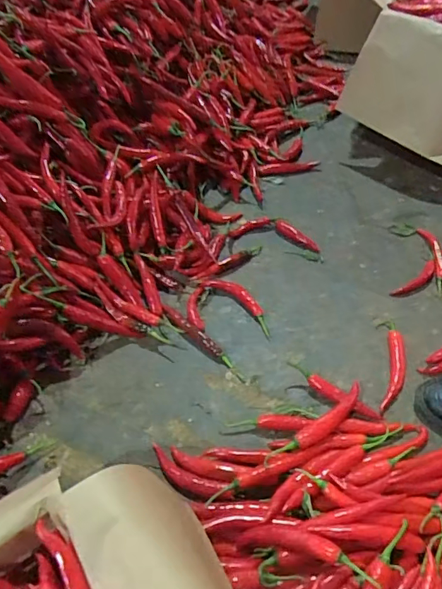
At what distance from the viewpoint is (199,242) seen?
772mm

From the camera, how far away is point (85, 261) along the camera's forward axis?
721 millimetres

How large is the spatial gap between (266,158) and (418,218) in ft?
1.018

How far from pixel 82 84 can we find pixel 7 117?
15.0 cm

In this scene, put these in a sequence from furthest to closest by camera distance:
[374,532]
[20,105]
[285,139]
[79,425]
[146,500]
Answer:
[285,139], [20,105], [79,425], [374,532], [146,500]

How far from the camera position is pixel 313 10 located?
1477 millimetres

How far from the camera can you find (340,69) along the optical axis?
47.26 inches

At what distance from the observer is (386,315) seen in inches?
28.23

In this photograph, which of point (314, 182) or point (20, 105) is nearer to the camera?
point (20, 105)

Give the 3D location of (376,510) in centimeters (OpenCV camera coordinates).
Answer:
(16.5, 23.0, 49.7)

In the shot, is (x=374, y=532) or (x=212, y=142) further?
(x=212, y=142)

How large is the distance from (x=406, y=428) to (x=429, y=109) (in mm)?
563

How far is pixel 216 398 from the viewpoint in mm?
642

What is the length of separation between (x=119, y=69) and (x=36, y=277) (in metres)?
0.438

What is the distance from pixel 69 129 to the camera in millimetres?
751

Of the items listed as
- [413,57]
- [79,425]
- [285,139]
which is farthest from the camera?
[285,139]

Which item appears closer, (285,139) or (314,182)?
(314,182)

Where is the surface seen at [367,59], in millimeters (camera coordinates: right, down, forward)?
(254, -407, 828)

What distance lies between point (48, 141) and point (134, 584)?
63.7 centimetres

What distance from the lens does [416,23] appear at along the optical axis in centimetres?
81.9

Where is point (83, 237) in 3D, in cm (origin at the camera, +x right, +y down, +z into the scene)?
(-20.8, -8.6, 71.9)

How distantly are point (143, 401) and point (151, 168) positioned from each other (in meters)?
0.397

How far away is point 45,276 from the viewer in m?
0.660
